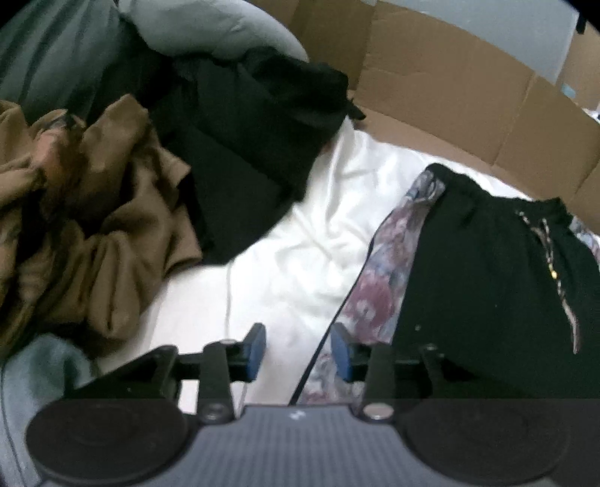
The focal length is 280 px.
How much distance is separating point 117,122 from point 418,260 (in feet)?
0.83

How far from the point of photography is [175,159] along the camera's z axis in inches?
7.48

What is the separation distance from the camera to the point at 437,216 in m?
0.24

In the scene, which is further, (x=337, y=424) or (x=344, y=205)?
(x=344, y=205)

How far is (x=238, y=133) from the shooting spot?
196 millimetres

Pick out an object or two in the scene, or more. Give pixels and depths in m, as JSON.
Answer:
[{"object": "crumpled brown garment", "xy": [98, 224], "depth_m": 0.164}]

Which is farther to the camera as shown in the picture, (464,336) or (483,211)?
(483,211)

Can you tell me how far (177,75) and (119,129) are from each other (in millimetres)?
98

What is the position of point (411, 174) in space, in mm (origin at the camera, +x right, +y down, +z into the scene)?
(137, -95, 294)

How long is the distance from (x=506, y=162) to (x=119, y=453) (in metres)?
0.58

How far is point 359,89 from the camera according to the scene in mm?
421

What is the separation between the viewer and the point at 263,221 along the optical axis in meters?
0.21

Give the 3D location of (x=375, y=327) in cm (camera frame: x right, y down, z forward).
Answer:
(5.4, 4.7, 17.4)

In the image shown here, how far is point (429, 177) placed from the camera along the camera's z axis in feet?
0.81

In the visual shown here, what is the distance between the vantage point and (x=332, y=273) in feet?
0.68

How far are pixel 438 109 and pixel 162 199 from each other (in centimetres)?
44.7

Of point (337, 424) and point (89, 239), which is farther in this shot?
point (89, 239)

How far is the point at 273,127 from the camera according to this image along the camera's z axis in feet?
0.66
